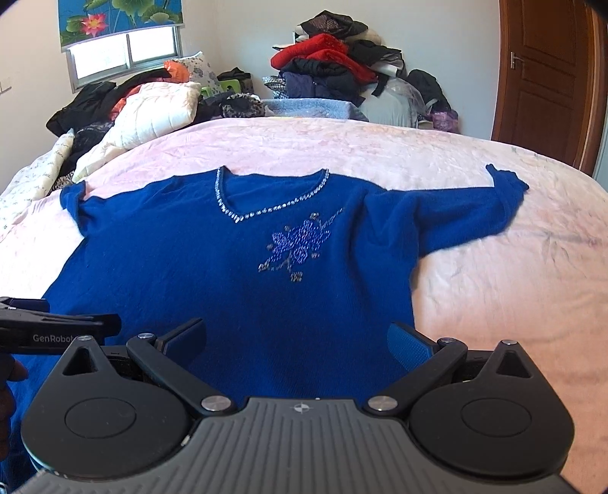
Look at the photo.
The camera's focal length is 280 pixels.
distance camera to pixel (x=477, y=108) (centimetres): 163
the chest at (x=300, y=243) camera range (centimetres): 28
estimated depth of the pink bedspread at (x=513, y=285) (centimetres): 22
